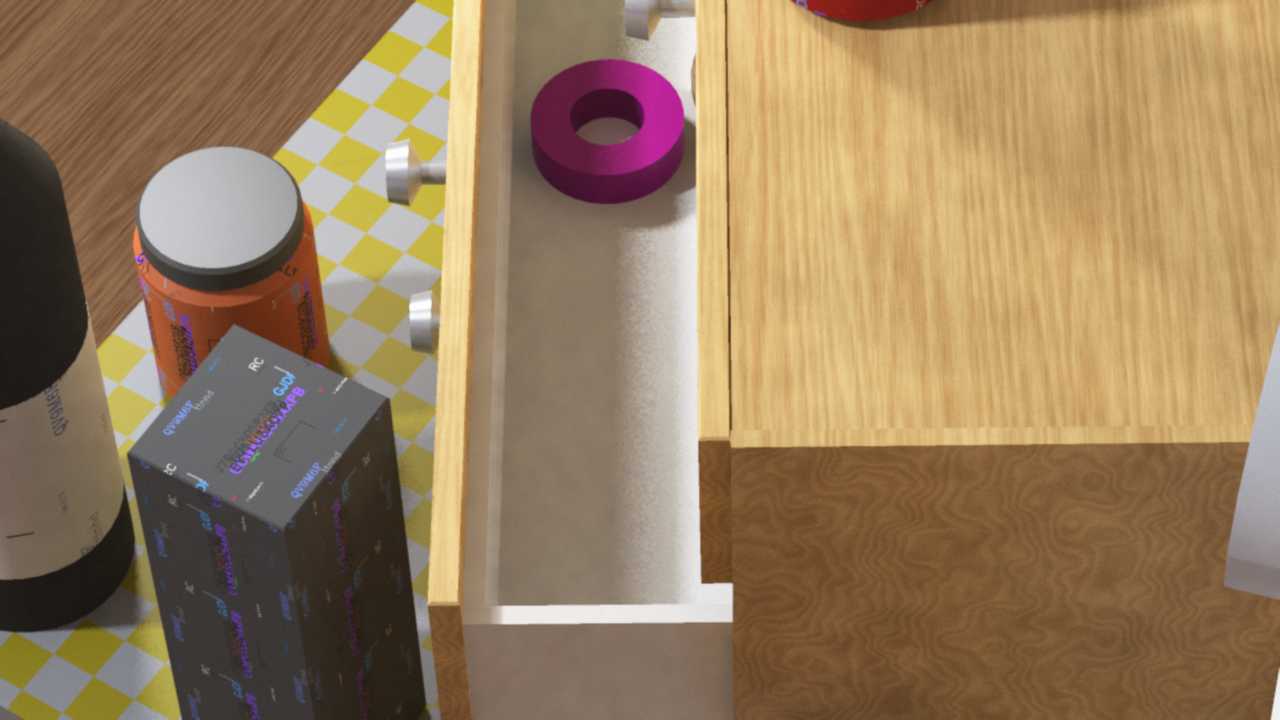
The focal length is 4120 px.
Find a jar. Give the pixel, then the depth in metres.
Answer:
[226, 259], 1.735 metres

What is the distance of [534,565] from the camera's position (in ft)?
5.362

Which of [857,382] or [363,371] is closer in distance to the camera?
[857,382]

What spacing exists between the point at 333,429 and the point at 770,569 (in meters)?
0.182

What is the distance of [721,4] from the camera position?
61.47 inches

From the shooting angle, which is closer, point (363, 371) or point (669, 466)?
point (669, 466)

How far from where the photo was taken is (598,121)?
177.6 centimetres

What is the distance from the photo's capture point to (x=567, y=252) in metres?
1.732

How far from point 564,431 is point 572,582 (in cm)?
7.5

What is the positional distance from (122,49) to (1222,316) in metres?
1.566

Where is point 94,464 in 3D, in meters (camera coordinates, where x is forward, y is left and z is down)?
(1.699, 0.225, 0.043)

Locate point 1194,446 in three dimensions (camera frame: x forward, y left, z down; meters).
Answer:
(1.420, -0.191, 0.030)

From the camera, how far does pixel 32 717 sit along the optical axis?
1728mm

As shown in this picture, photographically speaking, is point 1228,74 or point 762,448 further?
point 1228,74

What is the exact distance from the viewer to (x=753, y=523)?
1457mm

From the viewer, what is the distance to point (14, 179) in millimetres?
1572

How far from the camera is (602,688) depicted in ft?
5.138

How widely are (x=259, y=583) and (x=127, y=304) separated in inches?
47.93
